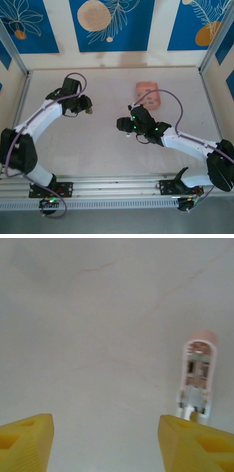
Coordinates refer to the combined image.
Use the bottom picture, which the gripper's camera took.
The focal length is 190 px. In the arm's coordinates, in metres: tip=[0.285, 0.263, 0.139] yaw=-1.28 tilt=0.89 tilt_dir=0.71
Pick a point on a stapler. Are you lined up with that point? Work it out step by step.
Stapler: pixel (196, 379)
Where the gripper would land if it went straight down: (158, 421)
Offset right in the image ≈ 0.042 m
Offset up in the image ≈ 0.035 m
Image right, in the arm's axes = (cos(yaw), sin(yaw)) = (cos(-1.28), sin(-1.28)) = (0.287, -0.958)
Image up, in the arm's axes = (-sin(yaw), cos(yaw)) = (0.958, 0.287)
Move = offset right × image right + offset up × image up = 0.042 × (0.287, -0.958) + 0.035 × (0.958, 0.287) = (0.046, -0.030) m
Goal = tip + move = (0.285, 0.263) + (0.046, -0.030) = (0.331, 0.233) m
Distance to move = √(0.046² + (-0.030)²) = 0.055 m
Lined up (within 0.02 m)? 0.055 ≥ 0.02, so no
